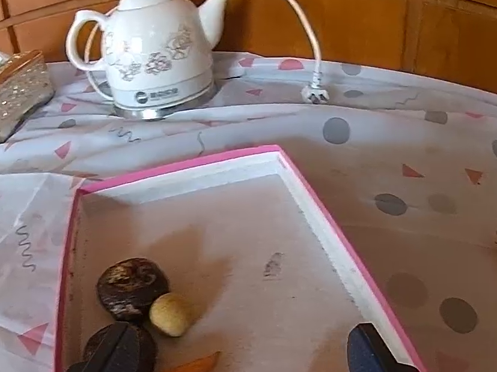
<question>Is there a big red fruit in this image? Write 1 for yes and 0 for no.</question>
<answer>0</answer>
<question>Locate a white kettle and estimate the distance from the camera (cm).</question>
<answer><158, 48>, 39.8 cm</answer>
<question>Give a pixel on a small pale round fruit, and its distance along the optical axis in cm.</question>
<answer><171, 314>, 20.7 cm</answer>
<question>Locate the pink-rimmed tray and estimate the distance from the camera (cm).</question>
<answer><307, 195>, 27.4 cm</answer>
